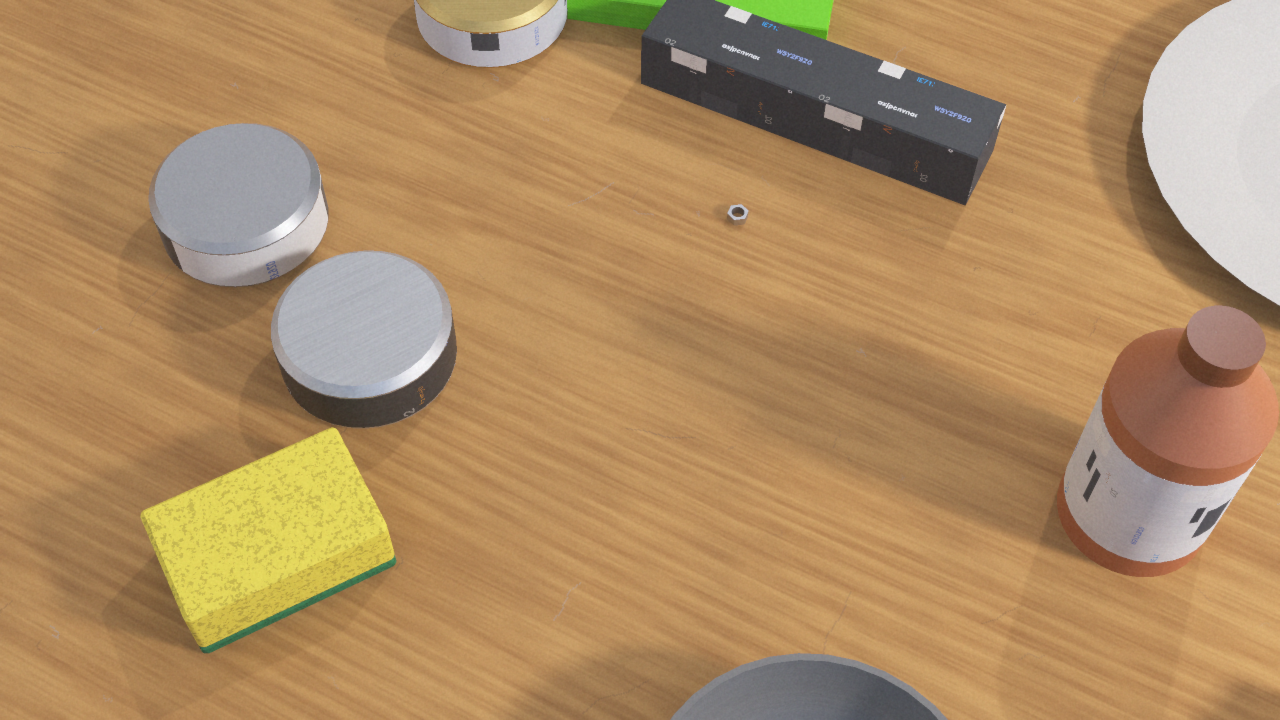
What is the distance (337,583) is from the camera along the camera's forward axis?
2.301 ft

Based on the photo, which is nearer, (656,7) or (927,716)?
(927,716)

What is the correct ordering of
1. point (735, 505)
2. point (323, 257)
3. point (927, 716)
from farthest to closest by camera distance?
point (323, 257) > point (735, 505) > point (927, 716)

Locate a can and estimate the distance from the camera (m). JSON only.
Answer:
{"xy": [364, 339], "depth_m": 0.742}

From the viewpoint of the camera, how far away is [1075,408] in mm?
764

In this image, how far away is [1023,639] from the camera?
2.290 feet

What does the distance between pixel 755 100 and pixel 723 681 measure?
336 mm

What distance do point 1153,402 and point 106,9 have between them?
61.8 centimetres

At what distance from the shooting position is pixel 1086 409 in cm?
76.4

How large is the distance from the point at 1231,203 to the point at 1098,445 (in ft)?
0.727

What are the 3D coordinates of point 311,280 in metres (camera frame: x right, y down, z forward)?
(-0.157, -0.038, 0.761)

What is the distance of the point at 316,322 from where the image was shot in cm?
74.7

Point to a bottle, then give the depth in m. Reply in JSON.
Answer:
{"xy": [1169, 443], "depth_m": 0.634}

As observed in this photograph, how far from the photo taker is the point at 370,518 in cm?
68.9

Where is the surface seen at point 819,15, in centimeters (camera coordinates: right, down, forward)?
(9.9, -19.0, 88.1)

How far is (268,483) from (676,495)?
0.603 feet

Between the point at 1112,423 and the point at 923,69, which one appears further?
the point at 923,69

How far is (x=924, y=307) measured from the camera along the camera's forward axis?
79.7 centimetres

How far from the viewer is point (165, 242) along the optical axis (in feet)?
2.595
